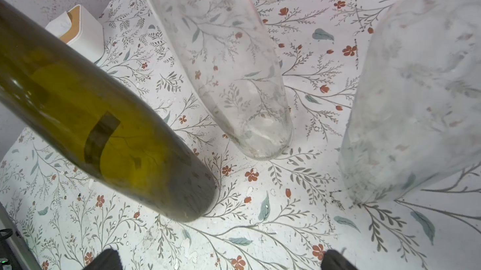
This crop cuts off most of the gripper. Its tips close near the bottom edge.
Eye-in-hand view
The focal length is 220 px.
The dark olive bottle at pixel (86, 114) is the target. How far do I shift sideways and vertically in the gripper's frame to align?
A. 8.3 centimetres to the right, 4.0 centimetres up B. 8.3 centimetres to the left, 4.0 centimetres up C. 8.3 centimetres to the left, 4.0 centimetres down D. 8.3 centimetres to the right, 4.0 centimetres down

B

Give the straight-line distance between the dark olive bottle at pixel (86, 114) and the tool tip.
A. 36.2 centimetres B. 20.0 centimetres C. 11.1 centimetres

C

